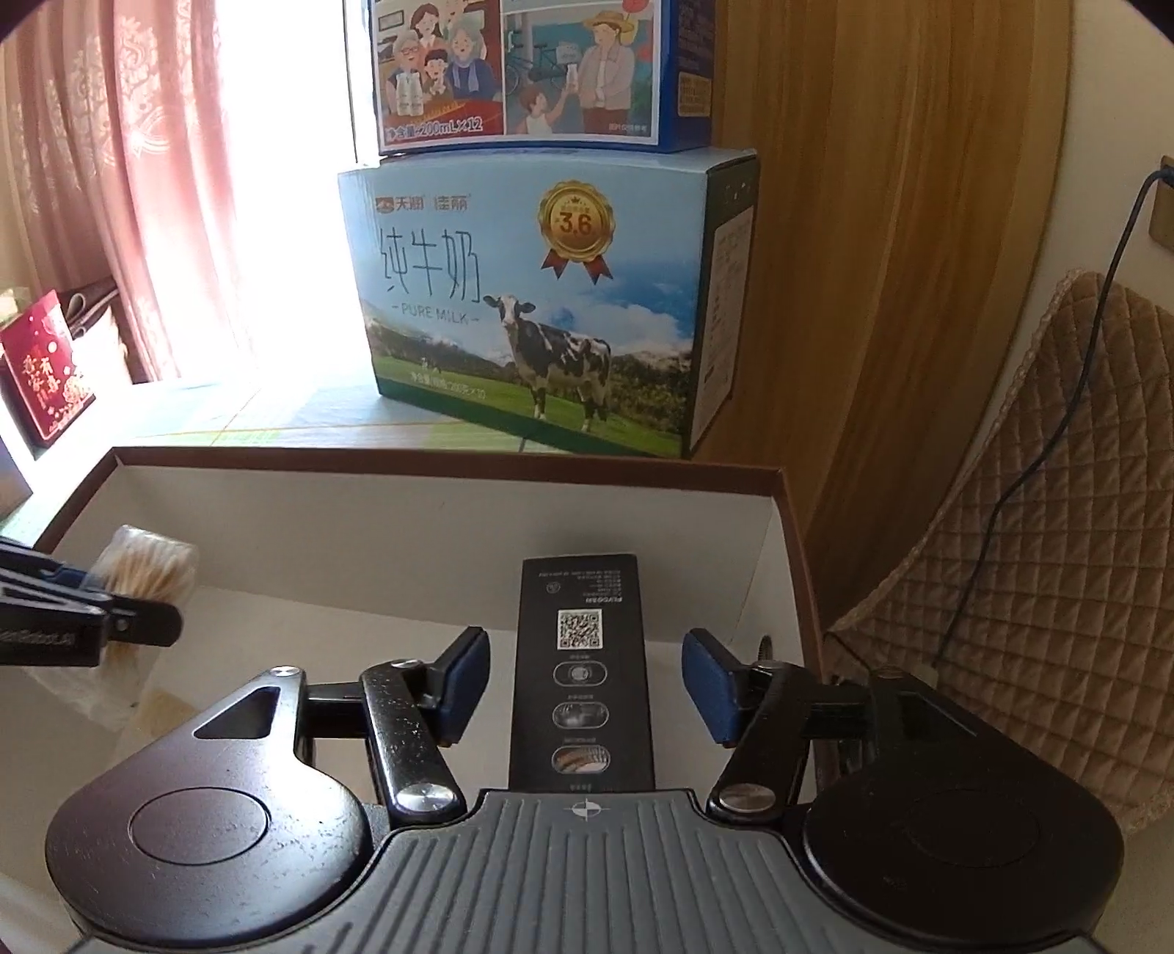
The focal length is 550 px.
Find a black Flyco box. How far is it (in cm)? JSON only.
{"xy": [580, 733], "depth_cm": 16.2}
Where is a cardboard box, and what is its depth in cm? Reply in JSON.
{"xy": [556, 296], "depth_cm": 31.3}
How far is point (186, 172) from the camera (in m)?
0.965
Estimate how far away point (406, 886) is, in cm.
4.2
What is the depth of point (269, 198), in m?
1.102
